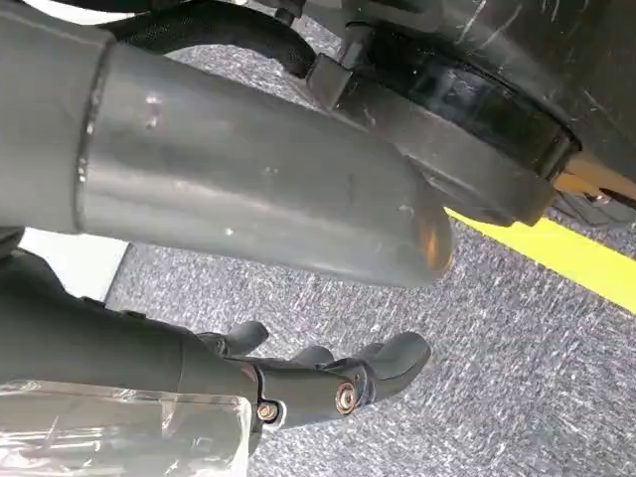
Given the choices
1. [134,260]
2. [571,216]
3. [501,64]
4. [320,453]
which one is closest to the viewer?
[501,64]

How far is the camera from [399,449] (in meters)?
0.747

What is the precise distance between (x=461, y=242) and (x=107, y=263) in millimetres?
942

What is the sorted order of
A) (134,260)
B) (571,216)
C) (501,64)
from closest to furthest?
(501,64) → (571,216) → (134,260)

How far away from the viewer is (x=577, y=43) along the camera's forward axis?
129 mm

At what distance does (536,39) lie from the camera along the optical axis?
0.125 m

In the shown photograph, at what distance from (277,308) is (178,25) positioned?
0.782 m

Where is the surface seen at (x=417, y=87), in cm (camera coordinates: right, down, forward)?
(3.5, -5.2, 14.9)

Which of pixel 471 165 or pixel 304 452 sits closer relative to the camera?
pixel 471 165

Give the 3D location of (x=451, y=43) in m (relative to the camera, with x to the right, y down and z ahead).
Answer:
(0.041, -0.060, 0.131)

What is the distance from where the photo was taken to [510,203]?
158 mm

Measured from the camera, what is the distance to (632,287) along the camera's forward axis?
0.582 m

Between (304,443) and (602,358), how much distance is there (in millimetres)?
551

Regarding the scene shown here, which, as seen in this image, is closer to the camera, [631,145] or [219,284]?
[631,145]

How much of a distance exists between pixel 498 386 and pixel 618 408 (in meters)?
0.154

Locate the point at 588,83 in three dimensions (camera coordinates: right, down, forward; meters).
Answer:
(0.086, -0.049, 0.137)

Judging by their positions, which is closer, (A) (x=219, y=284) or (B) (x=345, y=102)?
(B) (x=345, y=102)

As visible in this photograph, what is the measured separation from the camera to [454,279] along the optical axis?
0.705 meters

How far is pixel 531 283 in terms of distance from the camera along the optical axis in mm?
646

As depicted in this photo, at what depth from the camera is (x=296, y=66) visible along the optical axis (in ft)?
0.528

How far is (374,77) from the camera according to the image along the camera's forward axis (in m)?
0.156

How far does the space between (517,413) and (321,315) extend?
37.0 cm

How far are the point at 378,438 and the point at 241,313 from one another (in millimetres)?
382
